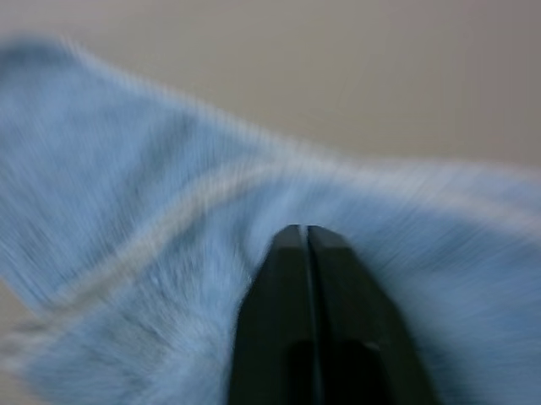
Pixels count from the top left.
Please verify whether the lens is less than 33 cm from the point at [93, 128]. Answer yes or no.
Yes.
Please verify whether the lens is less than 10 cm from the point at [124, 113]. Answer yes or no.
No.
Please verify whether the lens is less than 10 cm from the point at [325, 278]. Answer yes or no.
Yes.
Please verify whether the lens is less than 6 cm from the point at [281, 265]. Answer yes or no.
No.
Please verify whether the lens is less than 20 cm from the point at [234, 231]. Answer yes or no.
Yes.
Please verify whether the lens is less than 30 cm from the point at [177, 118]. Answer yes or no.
Yes.
